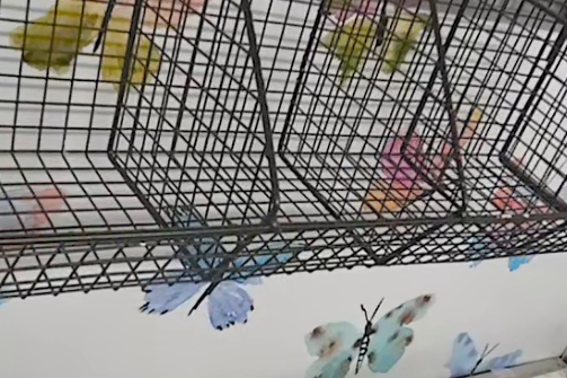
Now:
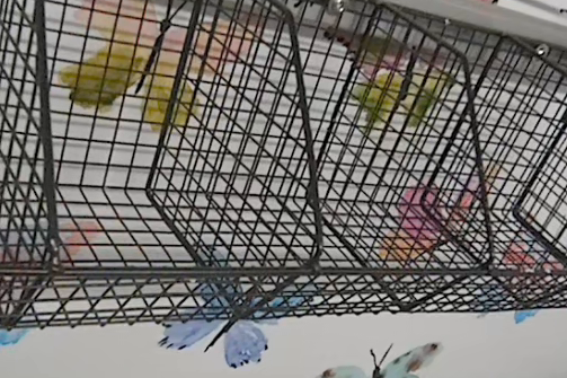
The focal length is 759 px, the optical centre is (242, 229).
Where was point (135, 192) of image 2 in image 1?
[96, 155]
